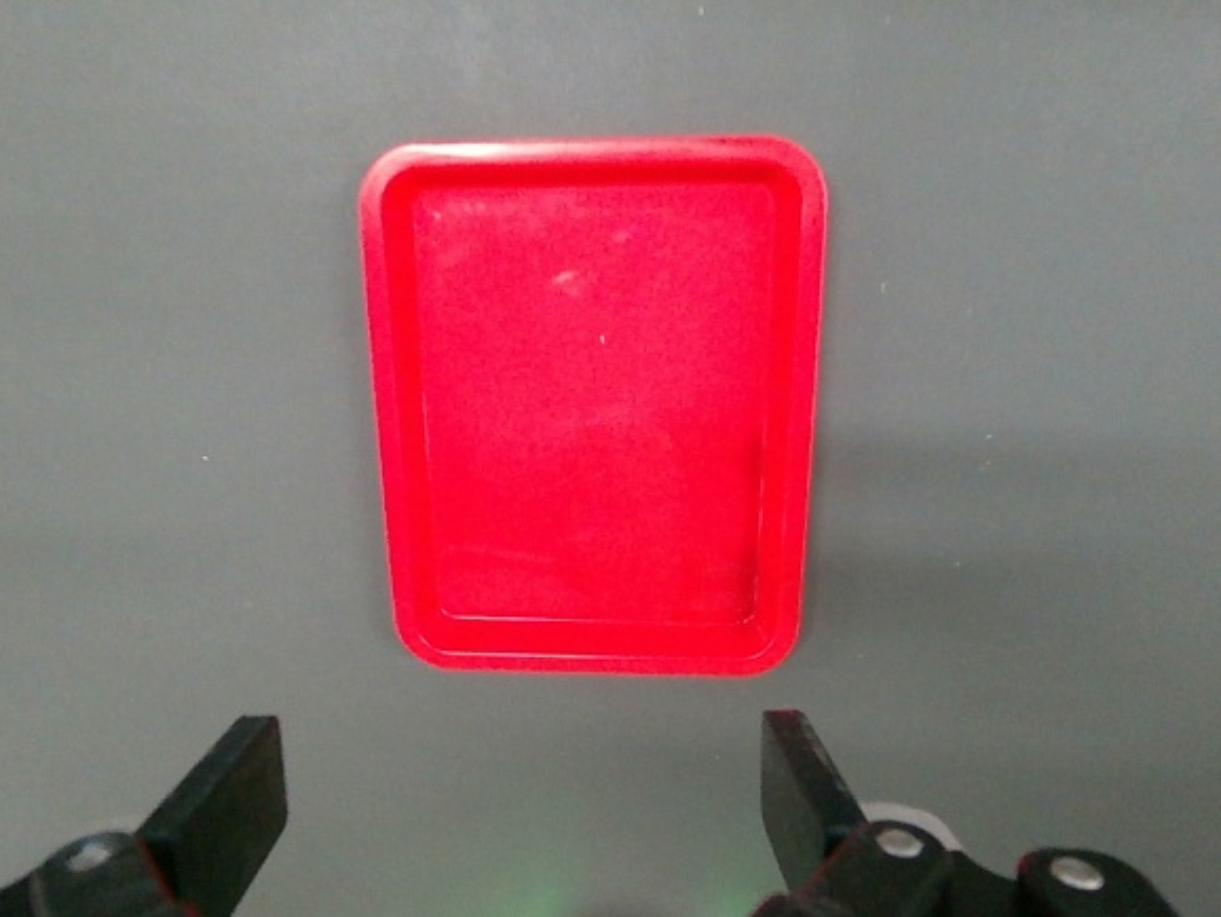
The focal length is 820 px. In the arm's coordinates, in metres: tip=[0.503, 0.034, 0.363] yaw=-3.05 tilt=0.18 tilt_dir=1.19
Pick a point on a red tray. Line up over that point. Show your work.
Red tray: at (592, 406)
Going straight down, the gripper lands at: (609, 409)
Error right in the picture ≈ -0.011 m
Error up in the picture ≈ 0.002 m
Picture right, in the arm's axes = (cos(yaw), sin(yaw)) = (cos(-3.05), sin(-3.05)) = (-0.996, -0.091)
Picture up, in the arm's axes = (-sin(yaw), cos(yaw)) = (0.091, -0.996)
Move = error right × picture right + error up × picture up = -0.011 × (-0.996, -0.091) + 0.002 × (0.091, -0.996) = (0.011, -0.001) m
Target = tip + move = (0.503, 0.034) + (0.011, -0.001) = (0.514, 0.033) m
Length of the move = √(0.011² + (-0.001)²) = 0.011 m
Lined up to begin with (within 0.02 m)? 0.011 < 0.02, so yes
